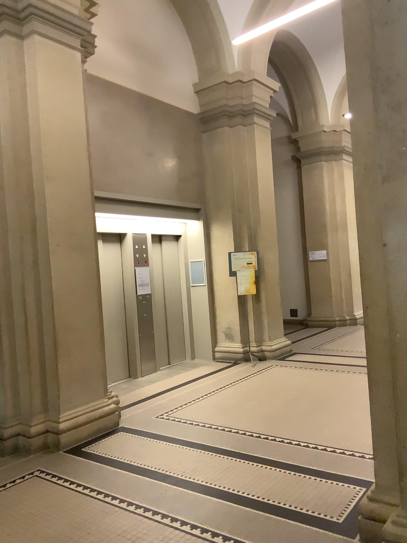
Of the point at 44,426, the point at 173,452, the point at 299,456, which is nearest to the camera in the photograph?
the point at 299,456

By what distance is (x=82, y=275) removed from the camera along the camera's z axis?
461 centimetres

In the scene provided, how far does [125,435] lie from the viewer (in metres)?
4.36

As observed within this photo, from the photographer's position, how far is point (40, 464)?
151 inches

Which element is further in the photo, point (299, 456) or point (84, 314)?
point (84, 314)

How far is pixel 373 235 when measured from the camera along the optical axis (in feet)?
7.96

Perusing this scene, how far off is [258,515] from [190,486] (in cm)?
62

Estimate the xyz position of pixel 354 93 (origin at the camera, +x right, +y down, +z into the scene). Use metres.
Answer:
(0.82, -0.93, 2.44)

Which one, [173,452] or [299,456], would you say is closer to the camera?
[299,456]

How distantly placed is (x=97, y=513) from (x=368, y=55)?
3174 mm

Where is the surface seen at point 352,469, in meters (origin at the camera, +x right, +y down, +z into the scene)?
(1.09, 1.49, 3.31)

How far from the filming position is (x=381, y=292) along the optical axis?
2424 mm

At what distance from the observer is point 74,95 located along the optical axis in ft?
15.5

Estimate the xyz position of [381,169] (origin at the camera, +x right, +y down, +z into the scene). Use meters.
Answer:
(0.91, -0.49, 2.29)

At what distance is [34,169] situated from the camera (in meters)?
4.26

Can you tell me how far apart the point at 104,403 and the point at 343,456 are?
238 centimetres

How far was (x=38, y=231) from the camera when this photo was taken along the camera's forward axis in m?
4.27

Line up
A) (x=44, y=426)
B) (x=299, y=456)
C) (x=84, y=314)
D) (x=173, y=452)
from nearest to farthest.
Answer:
(x=299, y=456) → (x=173, y=452) → (x=44, y=426) → (x=84, y=314)

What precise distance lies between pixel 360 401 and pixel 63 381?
3.05 metres

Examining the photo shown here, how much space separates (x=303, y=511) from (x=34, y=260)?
3.12 metres

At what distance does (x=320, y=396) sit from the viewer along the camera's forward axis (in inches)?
196

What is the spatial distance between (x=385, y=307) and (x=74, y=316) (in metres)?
3.09
